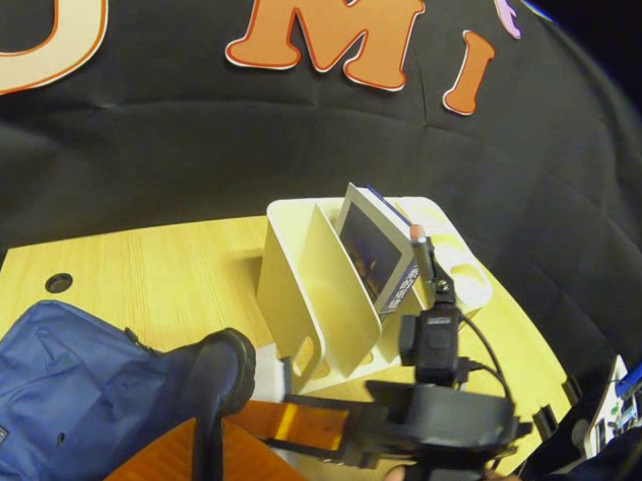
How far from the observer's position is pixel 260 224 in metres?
0.731

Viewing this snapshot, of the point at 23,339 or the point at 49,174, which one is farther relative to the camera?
the point at 49,174

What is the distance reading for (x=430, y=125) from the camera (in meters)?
0.713

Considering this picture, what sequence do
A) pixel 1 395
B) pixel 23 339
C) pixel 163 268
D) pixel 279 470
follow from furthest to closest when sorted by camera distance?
pixel 163 268 > pixel 23 339 > pixel 1 395 > pixel 279 470

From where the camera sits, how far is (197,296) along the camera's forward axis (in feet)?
1.691

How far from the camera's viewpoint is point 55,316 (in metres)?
0.281

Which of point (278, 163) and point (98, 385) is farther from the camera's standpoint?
point (278, 163)

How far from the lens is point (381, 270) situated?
1.419 feet

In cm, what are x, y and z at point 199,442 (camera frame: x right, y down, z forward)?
(-4.1, 8.9, 9.6)

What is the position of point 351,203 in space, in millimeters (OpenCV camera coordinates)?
(48, -62, 480)

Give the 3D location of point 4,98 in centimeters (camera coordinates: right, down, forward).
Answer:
(-41.3, -28.1, 26.5)

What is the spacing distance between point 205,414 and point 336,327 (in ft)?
1.230

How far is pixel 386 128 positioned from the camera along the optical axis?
2.176ft

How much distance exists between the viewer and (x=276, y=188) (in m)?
0.687

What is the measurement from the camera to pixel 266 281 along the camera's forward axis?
0.505 meters

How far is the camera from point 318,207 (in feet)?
1.649

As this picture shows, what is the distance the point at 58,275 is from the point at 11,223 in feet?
0.536

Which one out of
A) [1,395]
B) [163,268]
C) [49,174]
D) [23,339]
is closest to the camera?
[1,395]

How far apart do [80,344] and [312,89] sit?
0.585 metres

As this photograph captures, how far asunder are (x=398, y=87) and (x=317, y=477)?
757 millimetres

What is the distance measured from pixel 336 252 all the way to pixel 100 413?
0.389 m

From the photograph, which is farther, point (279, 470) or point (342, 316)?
point (342, 316)

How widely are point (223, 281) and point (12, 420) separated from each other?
1.427 feet
